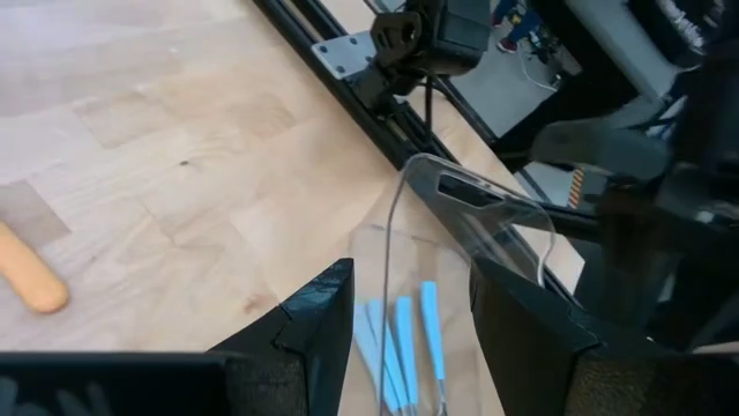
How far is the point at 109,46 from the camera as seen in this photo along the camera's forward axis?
1.055 feet

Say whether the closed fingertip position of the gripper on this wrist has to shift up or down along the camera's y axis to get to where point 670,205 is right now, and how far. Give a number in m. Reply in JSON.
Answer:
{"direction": "up", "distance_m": 0.022}

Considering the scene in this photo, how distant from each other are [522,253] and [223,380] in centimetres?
38.9

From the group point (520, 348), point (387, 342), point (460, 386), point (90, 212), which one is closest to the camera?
point (520, 348)

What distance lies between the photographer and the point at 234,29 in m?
0.41

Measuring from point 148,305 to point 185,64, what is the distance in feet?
0.75

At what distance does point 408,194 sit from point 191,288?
24.5cm

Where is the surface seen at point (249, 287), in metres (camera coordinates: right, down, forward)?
(-0.096, 0.059, 0.292)

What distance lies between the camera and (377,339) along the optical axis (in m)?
0.32

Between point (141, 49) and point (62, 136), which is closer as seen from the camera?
point (62, 136)

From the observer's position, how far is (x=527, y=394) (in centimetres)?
7.2

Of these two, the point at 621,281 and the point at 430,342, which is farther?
the point at 430,342

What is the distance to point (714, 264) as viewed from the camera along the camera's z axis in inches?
7.82

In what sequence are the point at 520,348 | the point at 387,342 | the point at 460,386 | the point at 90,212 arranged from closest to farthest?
the point at 520,348, the point at 90,212, the point at 387,342, the point at 460,386

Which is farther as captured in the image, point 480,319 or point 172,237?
point 172,237

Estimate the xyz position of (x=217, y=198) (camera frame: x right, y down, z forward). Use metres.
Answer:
(-0.129, -0.011, 0.312)

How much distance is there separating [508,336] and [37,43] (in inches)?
15.58

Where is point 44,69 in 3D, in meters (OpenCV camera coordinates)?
(-0.253, -0.109, 0.285)

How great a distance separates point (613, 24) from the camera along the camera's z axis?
63.3cm

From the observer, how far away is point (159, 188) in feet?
0.95

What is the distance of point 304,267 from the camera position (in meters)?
0.32

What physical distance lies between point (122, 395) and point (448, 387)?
1.152 ft

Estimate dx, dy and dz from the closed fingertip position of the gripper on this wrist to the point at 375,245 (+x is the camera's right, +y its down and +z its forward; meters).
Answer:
(-0.007, 0.015, 0.263)

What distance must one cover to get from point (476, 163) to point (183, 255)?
38.5 cm

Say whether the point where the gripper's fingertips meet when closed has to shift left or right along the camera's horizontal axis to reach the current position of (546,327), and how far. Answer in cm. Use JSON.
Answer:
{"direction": "right", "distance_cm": 2.0}

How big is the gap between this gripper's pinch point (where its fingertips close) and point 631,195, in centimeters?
14.1

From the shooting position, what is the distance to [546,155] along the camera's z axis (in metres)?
0.17
